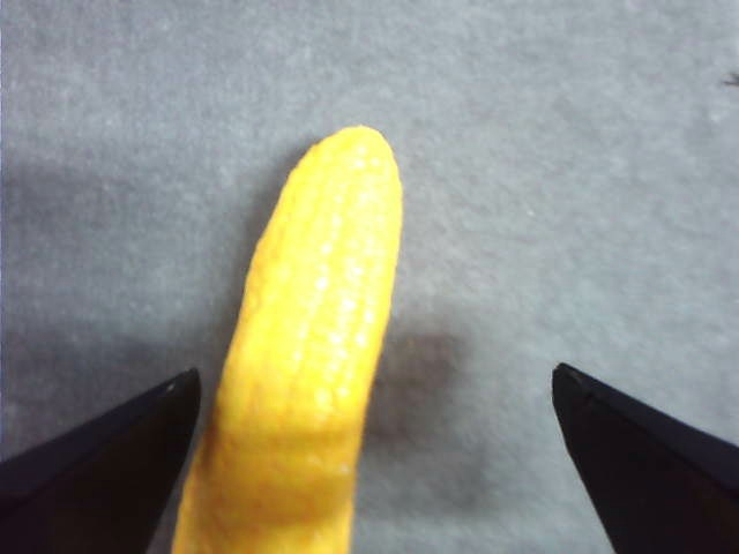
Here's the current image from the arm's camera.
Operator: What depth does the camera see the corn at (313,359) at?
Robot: ~12.7 centimetres
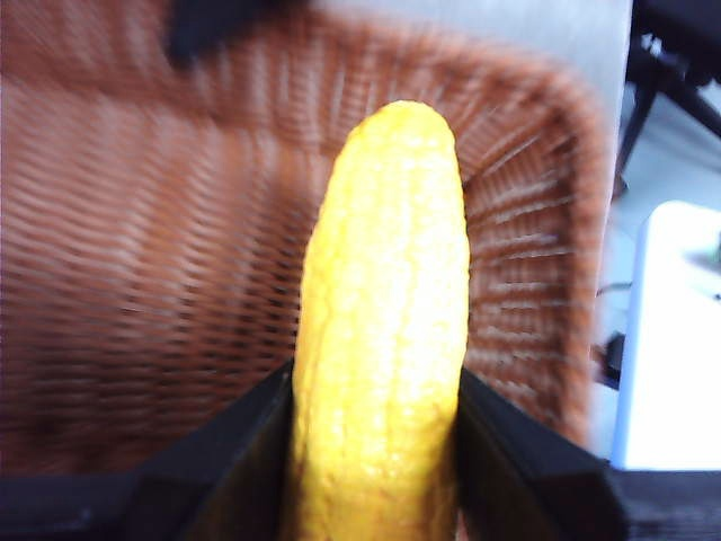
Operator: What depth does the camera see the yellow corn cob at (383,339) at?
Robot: ~9.9 centimetres
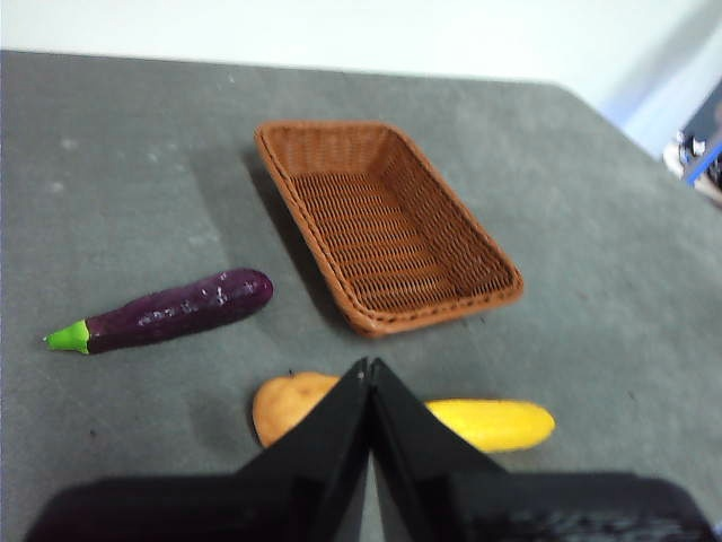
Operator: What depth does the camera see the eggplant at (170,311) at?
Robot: ~39.6 centimetres
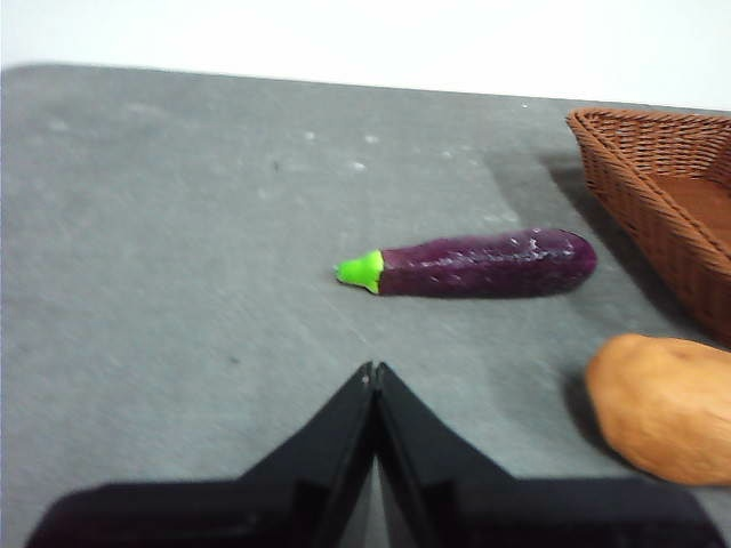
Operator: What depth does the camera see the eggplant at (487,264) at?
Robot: ~32.3 centimetres
